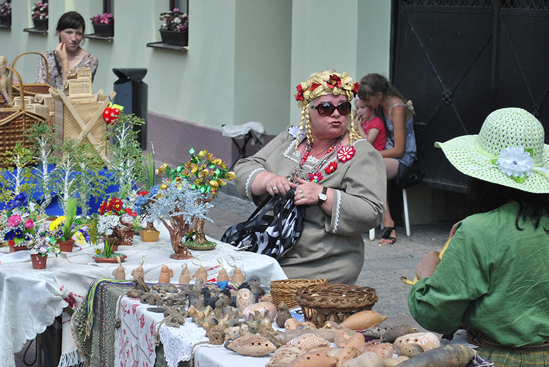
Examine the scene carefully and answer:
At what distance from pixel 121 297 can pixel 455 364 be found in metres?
1.40

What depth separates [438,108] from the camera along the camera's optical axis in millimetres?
7174

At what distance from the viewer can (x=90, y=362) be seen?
11.0 feet

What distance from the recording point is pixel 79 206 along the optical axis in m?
4.20

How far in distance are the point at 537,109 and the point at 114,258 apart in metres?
3.94

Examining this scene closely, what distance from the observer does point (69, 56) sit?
21.8 feet

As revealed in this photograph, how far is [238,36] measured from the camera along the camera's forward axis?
365 inches

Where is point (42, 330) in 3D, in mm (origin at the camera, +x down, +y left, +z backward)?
(629, 994, -3374)

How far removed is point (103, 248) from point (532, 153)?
81.3 inches

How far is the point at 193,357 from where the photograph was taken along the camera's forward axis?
99.9 inches

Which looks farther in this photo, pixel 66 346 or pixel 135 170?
pixel 135 170

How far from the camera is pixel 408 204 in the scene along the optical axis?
775 cm

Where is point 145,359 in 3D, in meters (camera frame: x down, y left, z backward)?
(0.64, 0.47, -2.87)

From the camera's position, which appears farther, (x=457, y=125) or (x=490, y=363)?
(x=457, y=125)

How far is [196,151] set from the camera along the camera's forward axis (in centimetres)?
1009

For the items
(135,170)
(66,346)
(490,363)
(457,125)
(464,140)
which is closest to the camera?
(490,363)

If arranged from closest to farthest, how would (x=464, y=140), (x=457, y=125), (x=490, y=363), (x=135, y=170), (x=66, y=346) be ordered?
(x=490, y=363)
(x=464, y=140)
(x=66, y=346)
(x=135, y=170)
(x=457, y=125)

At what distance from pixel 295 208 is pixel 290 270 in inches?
12.9

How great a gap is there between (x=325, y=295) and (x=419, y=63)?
4902 mm

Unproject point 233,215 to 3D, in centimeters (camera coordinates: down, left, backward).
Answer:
(33, 42, -814)

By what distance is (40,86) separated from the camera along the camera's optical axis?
5881 millimetres

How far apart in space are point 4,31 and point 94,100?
14.5m

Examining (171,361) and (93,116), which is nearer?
(171,361)
